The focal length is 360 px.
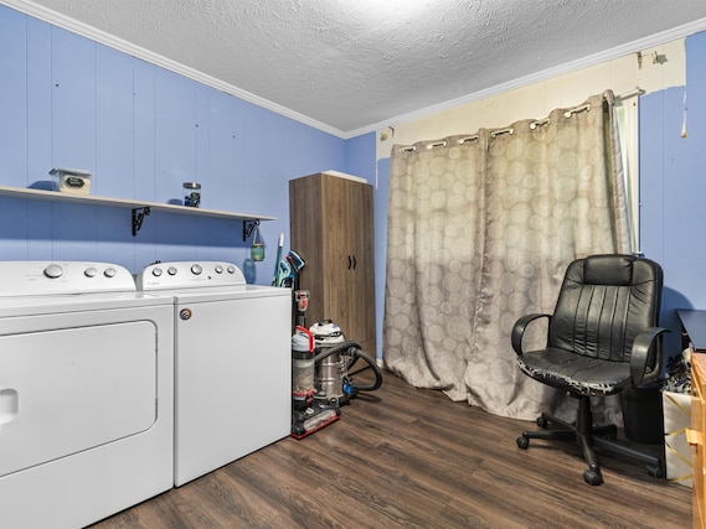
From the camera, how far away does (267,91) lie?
2.79 metres

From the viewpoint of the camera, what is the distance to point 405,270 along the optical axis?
3.23 metres

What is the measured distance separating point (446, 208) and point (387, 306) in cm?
102

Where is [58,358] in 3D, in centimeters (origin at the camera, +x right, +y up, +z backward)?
(-115, -37, -135)

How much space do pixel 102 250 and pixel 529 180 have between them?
283 cm

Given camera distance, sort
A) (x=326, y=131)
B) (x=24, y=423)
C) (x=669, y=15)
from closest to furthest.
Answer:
1. (x=24, y=423)
2. (x=669, y=15)
3. (x=326, y=131)

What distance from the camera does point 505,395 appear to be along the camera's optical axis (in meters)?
2.53

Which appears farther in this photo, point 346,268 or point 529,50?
point 346,268

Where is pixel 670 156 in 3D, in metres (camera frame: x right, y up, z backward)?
(1.88, 0.64, -2.19)

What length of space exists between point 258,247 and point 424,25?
6.00 feet

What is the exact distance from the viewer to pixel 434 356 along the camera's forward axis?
3005mm

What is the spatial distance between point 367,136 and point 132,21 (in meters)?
2.20

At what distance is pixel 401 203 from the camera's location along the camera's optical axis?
10.7ft

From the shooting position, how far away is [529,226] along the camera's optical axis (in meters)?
2.58

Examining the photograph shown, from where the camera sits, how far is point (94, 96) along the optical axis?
2.01 m

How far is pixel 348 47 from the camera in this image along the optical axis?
2.24 m

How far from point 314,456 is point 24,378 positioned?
1367 millimetres

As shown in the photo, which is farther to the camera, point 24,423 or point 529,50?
point 529,50

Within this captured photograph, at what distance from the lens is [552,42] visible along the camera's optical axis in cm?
226

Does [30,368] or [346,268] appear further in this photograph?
[346,268]

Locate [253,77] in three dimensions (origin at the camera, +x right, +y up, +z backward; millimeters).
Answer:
(-734, 1376, -2586)

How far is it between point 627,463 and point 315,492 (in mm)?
1605

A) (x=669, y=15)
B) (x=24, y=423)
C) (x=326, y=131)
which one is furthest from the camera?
(x=326, y=131)
